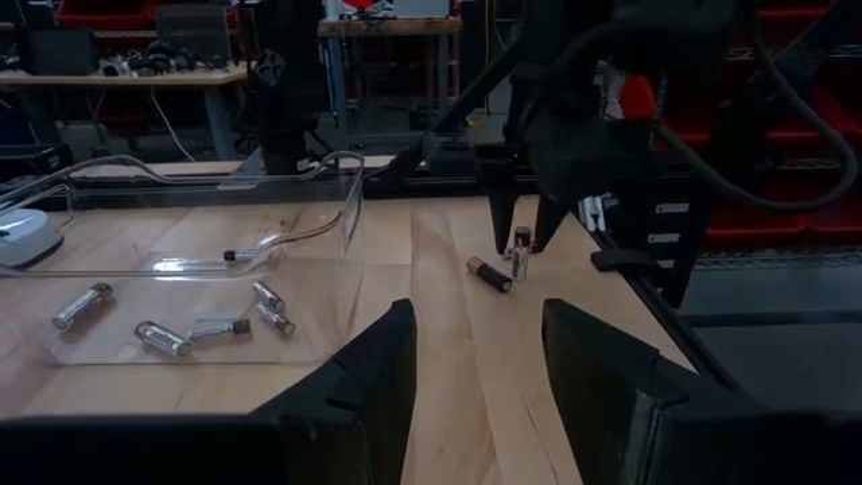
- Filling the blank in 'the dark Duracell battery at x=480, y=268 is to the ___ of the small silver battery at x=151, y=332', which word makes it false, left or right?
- Left.
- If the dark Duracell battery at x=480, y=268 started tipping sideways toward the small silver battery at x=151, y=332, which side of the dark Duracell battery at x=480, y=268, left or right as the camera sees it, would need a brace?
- Left.
